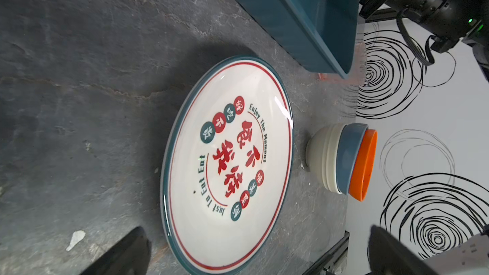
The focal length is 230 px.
Is the robot hand farther right than the blue bowl at <353, 133>?
no
In which horizontal direction in the image should the gripper be moved to increase its clearance from the top plate at <229, 151>?
right
Compared with the top plate at <229, 151>, is the blue bowl at <353, 133> closer to the camera or farther from it?
farther
